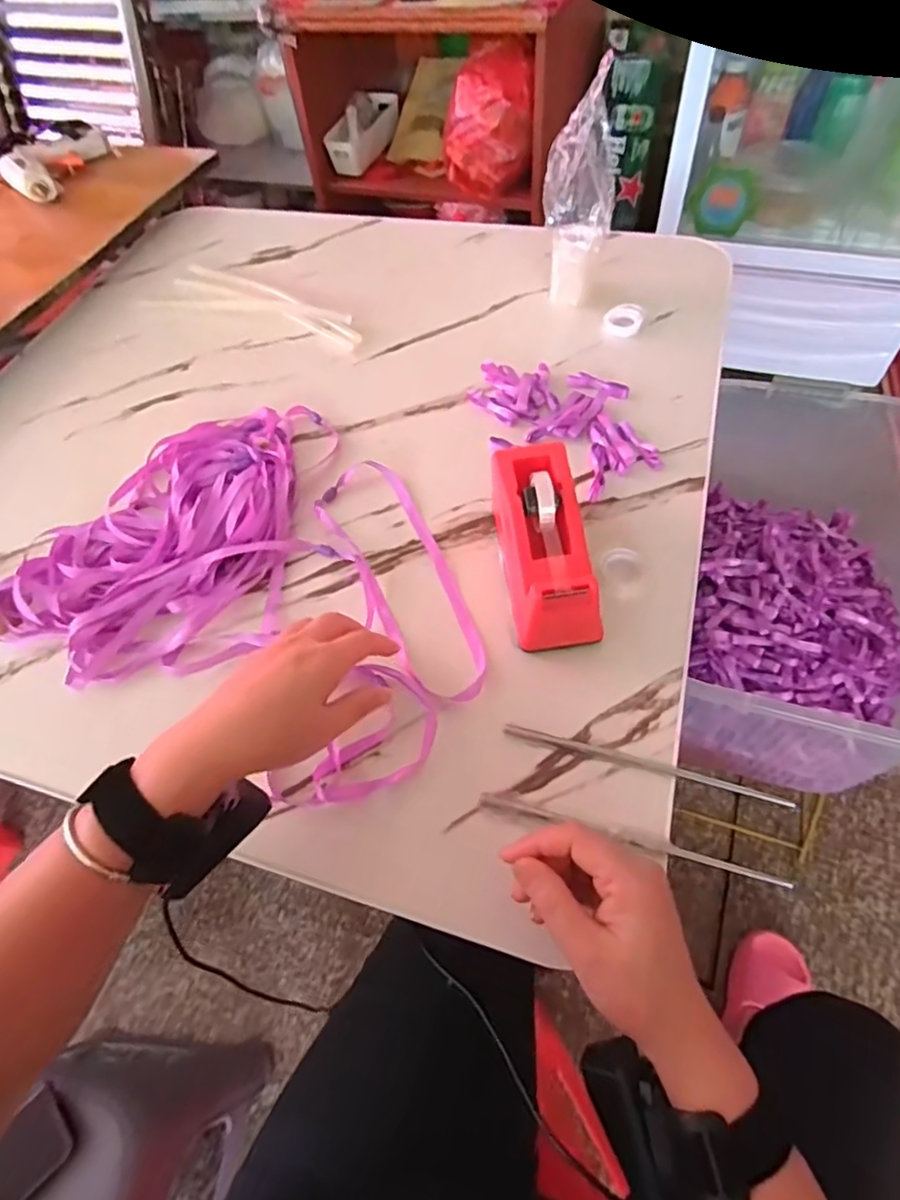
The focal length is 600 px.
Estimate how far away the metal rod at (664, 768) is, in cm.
39.0
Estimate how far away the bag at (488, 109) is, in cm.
137.8
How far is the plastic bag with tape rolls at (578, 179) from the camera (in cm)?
60.2
